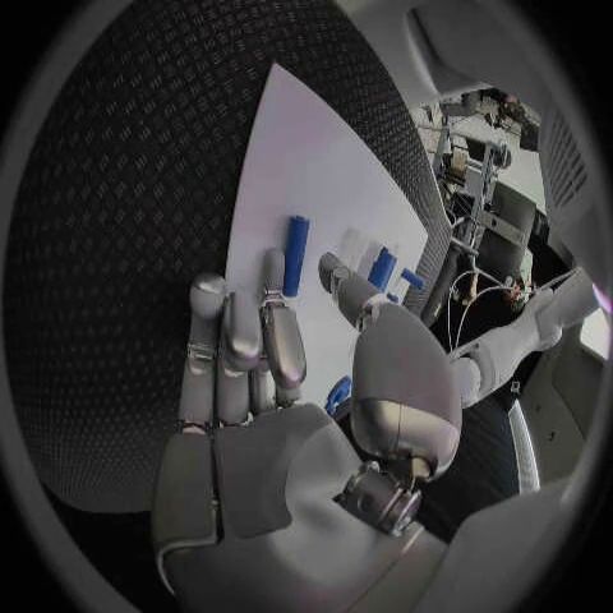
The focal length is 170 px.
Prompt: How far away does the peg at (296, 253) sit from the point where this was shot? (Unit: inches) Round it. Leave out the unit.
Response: 5

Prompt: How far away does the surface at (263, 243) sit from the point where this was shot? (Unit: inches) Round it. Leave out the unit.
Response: 5

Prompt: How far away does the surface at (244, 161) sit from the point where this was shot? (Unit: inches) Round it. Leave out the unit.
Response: 3

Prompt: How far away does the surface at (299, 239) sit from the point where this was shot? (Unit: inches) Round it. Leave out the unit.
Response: 5

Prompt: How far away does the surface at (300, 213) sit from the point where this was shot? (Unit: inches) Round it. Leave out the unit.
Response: 5

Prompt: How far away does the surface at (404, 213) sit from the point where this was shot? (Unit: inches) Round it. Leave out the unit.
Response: 8

